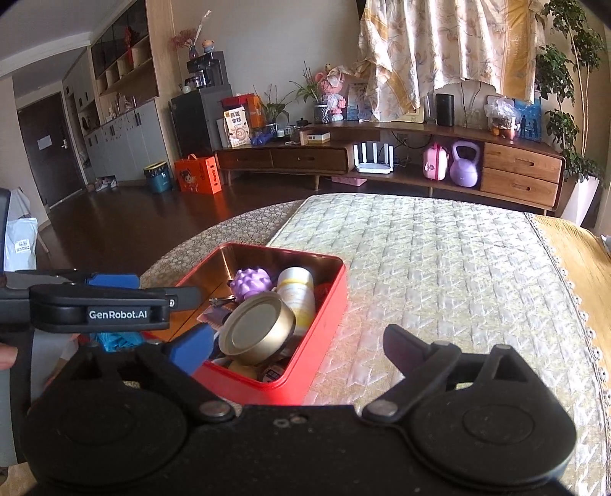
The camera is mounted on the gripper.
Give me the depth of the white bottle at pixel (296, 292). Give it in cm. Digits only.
30.5

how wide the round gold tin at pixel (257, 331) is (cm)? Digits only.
7.0

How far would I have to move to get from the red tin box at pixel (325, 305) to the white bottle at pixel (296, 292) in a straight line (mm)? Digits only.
46

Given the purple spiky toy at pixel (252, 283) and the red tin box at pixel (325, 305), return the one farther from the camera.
purple spiky toy

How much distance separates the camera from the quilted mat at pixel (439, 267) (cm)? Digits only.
38.6

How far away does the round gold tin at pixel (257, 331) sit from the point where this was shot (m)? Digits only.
0.242

